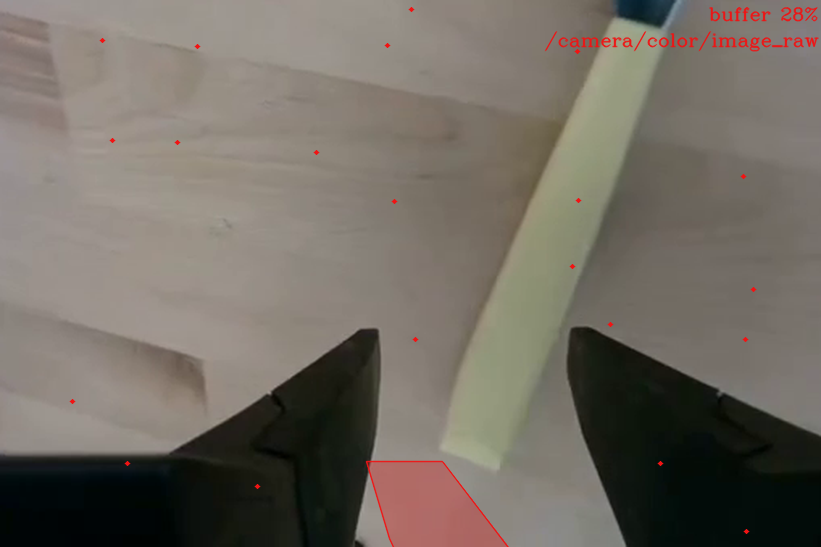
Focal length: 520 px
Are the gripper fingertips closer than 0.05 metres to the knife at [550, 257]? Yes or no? Yes.
